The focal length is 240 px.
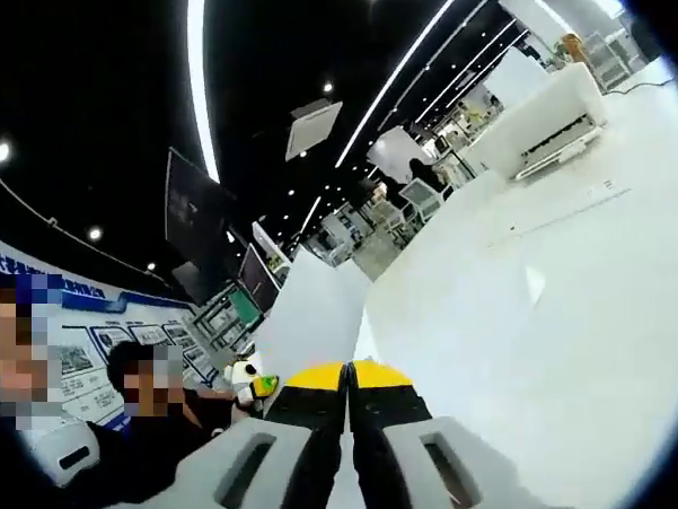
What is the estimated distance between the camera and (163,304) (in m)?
3.417

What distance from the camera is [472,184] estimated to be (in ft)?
2.754

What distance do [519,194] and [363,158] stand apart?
215.52 inches

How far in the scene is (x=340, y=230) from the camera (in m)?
4.937

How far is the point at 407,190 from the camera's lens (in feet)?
9.216

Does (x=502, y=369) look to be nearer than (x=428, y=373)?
Yes

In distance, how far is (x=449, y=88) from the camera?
4.548 meters

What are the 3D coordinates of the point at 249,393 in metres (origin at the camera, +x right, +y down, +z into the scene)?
(-0.133, 0.204, 0.289)

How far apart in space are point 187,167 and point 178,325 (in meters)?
3.967

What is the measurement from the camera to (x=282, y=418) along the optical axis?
0.062m

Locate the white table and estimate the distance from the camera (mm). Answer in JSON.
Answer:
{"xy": [526, 319], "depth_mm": 174}

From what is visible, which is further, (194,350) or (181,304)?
(181,304)

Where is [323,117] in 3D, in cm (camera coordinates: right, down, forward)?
(-24.4, -199.5, 306.5)

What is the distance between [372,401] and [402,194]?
311.1cm

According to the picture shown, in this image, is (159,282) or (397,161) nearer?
(159,282)

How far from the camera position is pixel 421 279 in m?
0.500

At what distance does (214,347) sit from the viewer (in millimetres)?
4321

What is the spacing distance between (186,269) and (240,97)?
1.960 m
